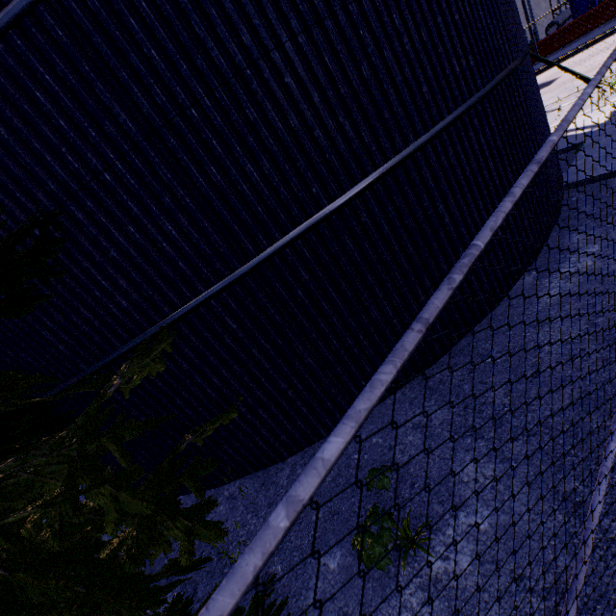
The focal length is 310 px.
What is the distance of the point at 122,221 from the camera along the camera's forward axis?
11.6 feet

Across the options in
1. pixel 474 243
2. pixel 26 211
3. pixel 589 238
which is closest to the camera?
pixel 474 243

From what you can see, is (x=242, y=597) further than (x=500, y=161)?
No

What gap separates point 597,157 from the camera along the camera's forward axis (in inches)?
274

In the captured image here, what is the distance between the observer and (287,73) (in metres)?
3.40

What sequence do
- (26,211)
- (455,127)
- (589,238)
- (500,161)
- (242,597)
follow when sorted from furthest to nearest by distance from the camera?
(589,238)
(500,161)
(455,127)
(26,211)
(242,597)

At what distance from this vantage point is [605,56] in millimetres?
14609

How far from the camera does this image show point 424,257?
14.7 feet

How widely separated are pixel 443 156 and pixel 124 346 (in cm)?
513

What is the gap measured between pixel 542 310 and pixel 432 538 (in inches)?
140

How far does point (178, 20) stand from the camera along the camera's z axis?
3053 mm

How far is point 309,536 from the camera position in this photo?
12.5 ft

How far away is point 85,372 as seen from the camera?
443cm

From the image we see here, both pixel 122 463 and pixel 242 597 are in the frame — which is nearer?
pixel 242 597

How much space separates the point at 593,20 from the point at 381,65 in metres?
30.3

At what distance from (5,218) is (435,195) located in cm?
534

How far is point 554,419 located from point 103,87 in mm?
5821

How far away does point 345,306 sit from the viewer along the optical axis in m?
4.31

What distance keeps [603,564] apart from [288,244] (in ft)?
13.2

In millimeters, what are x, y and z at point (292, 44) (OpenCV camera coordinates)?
(-173, -2875, 3363)

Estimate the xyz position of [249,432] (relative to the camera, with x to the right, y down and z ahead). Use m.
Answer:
(-0.92, 1.96, 4.84)

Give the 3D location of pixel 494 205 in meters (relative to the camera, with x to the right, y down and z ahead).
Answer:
(2.97, -1.64, 4.91)

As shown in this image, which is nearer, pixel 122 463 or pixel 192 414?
pixel 122 463
